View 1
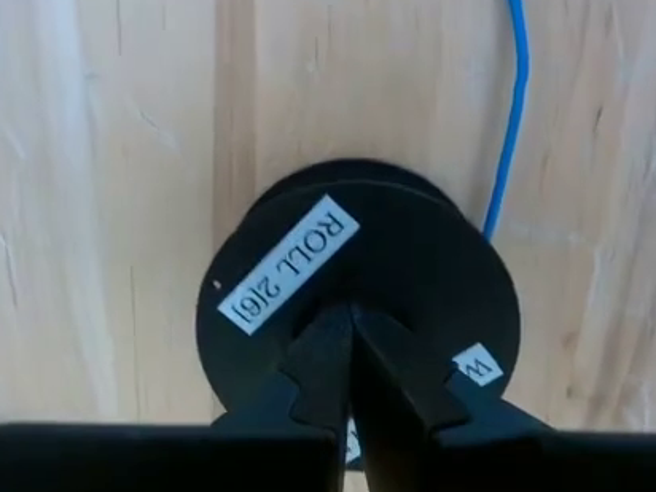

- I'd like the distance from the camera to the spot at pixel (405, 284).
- 106 mm.
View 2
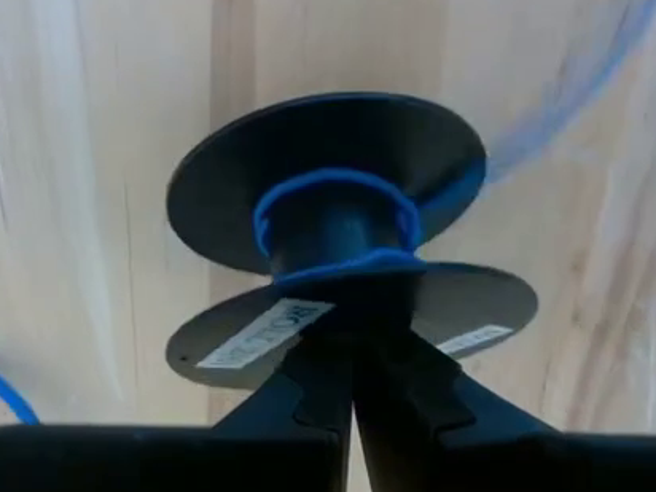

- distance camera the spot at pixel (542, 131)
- 130 mm.
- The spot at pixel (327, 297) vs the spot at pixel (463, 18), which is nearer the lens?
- The spot at pixel (327, 297).
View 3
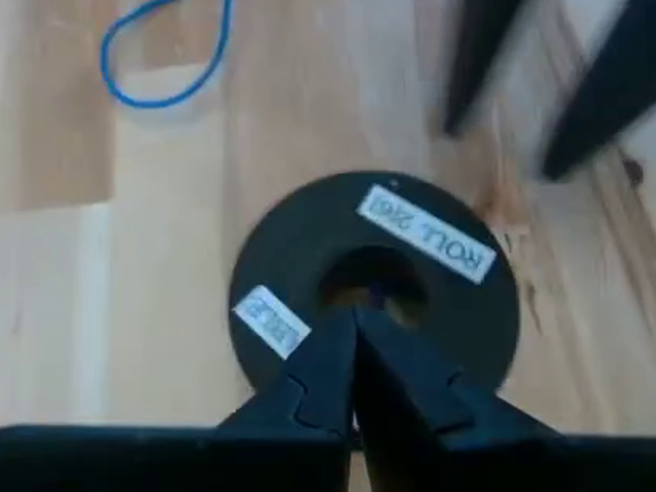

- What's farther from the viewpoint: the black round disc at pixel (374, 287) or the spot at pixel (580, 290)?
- The spot at pixel (580, 290).
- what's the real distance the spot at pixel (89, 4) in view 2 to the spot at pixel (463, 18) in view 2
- 88 mm.
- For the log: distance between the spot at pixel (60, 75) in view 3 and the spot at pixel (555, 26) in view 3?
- 182 mm.
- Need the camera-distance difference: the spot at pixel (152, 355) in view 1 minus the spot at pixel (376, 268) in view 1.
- 43 mm.
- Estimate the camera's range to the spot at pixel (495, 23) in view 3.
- 115 mm.
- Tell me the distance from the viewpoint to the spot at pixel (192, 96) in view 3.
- 179 mm.
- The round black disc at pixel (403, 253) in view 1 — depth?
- 105 mm.
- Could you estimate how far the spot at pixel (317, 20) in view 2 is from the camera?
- 120 mm.
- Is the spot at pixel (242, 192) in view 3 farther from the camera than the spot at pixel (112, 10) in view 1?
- Yes.
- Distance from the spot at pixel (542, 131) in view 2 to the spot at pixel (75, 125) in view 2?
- 118 mm.
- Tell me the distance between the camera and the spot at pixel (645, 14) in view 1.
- 123 mm.
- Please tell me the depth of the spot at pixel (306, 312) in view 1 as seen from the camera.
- 107 mm.
